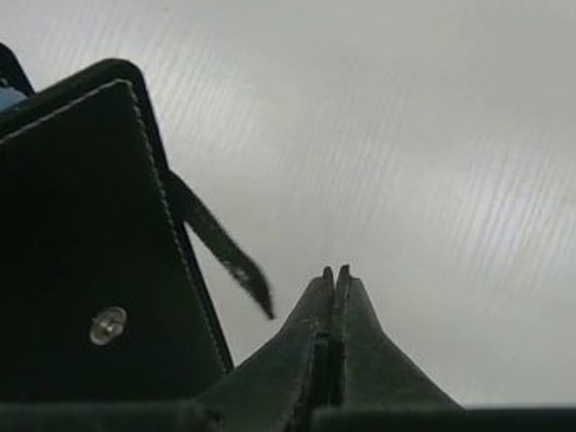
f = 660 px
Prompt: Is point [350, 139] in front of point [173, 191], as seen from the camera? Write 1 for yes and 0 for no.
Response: 0

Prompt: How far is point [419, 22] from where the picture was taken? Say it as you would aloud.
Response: Fourteen inches

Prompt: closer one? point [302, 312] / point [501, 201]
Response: Point [302, 312]

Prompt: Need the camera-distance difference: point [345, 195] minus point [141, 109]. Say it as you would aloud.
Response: Nine inches

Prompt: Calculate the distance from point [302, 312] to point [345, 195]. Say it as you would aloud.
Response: Ten inches

